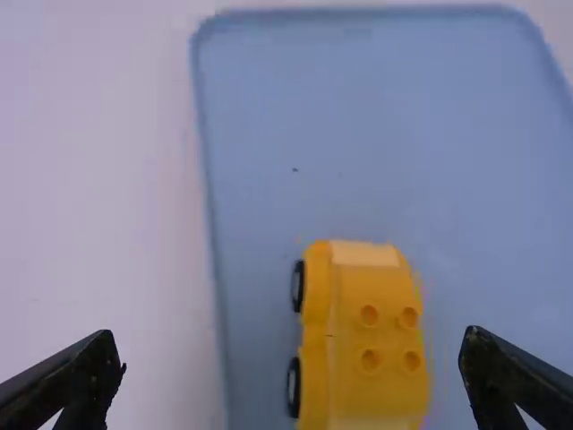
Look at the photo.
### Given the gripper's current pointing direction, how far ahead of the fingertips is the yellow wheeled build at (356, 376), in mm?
20 millimetres

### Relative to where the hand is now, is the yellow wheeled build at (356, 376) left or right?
right

